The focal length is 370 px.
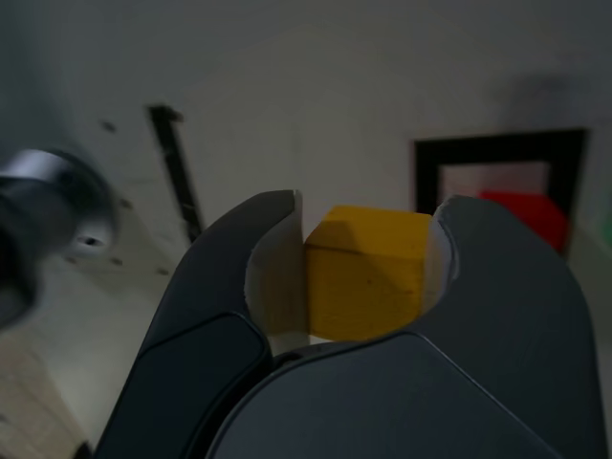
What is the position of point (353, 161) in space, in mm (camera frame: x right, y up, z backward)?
(34, 47, -257)

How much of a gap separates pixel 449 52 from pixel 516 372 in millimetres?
206

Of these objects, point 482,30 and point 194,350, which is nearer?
point 194,350

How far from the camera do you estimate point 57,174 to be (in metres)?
0.31

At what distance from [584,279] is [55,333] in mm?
537

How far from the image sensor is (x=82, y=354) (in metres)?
0.45

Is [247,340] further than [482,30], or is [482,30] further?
[482,30]

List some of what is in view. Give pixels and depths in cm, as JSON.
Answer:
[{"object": "red cube", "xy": [531, 213], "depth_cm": 21.3}, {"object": "yellow cube", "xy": [369, 271], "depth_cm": 11.1}]

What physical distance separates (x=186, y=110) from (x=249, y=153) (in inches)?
2.17

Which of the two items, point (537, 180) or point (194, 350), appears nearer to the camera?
point (194, 350)

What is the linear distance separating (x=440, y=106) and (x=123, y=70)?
0.22 meters

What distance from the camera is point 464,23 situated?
0.674ft

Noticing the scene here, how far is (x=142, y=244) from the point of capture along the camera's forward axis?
34.3 centimetres

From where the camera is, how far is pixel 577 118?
211 mm

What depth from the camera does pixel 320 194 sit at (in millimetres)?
274

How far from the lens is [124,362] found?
1.437 ft

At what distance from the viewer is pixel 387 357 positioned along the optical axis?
6.2cm

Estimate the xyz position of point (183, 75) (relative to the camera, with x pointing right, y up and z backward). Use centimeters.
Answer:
(-8.5, 10.9, -26.1)
